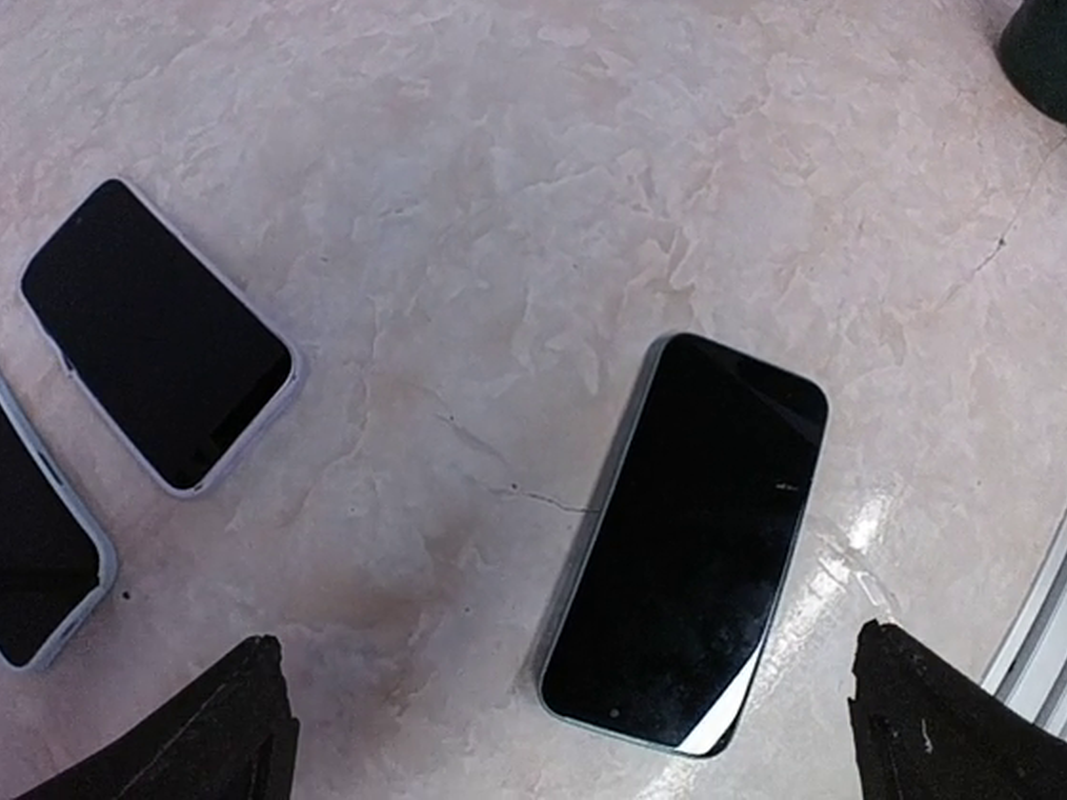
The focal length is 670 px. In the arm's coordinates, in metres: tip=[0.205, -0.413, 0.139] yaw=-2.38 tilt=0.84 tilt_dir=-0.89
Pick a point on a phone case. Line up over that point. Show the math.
Phone case: at (109, 566)
Where the gripper would land: (538, 635)
Gap right in the picture ≈ -0.161 m
Gap up in the picture ≈ 0.014 m
Picture right, in the arm's axes = (cos(yaw), sin(yaw)) = (cos(-2.38), sin(-2.38)) = (-0.724, -0.690)
Picture up, in the arm's axes = (-sin(yaw), cos(yaw)) = (0.690, -0.724)
Move = gap right × picture right + gap up × picture up = -0.161 × (-0.724, -0.690) + 0.014 × (0.690, -0.724) = (0.126, 0.101) m
Goal = tip + move = (0.205, -0.413) + (0.126, 0.101) = (0.331, -0.312) m
Length of the move = √(0.126² + 0.101²) = 0.161 m
Lined up before the move (within 0.02 m)? 0.161 ≥ 0.02, so no
